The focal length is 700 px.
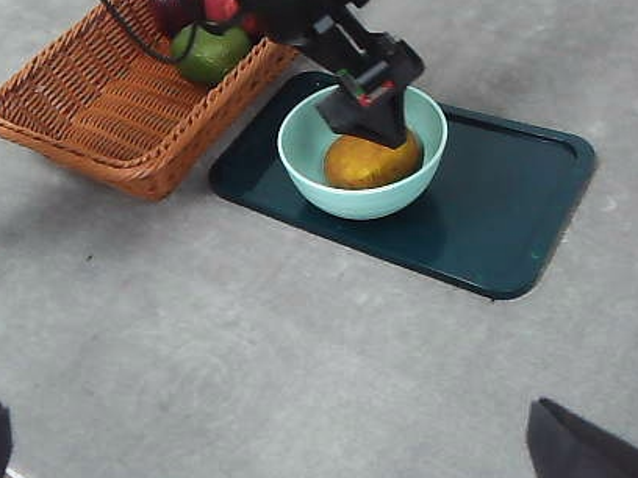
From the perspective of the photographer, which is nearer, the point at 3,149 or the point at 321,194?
the point at 321,194

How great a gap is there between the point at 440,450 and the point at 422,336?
0.078m

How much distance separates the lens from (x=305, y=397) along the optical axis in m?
0.442

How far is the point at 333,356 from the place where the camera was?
0.459 metres

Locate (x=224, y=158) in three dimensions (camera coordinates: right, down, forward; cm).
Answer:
(-7.9, -6.8, 58.8)

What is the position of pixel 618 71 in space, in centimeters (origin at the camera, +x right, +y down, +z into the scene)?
(24.6, -13.9, 60.7)

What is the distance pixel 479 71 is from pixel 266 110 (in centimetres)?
18.7

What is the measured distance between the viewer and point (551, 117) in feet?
1.903

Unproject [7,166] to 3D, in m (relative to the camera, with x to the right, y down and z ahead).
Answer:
(-0.279, -0.065, 0.618)

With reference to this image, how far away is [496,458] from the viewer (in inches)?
15.98

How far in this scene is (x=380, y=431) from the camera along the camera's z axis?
16.63 inches

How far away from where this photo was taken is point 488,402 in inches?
16.86

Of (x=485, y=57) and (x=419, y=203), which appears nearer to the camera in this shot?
(x=419, y=203)

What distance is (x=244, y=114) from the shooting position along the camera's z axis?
24.61 inches

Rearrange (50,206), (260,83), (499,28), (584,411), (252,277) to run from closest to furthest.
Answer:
(584,411) < (252,277) < (50,206) < (260,83) < (499,28)

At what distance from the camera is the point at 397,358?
0.453 metres

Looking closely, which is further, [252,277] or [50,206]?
[50,206]

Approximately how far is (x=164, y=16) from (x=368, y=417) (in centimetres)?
42.6

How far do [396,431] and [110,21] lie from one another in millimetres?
463

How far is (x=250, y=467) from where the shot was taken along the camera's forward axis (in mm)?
415

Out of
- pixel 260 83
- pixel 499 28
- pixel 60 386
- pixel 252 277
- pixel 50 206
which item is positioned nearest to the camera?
pixel 60 386

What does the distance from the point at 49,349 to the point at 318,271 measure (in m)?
0.198

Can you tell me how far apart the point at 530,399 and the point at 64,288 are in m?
0.334
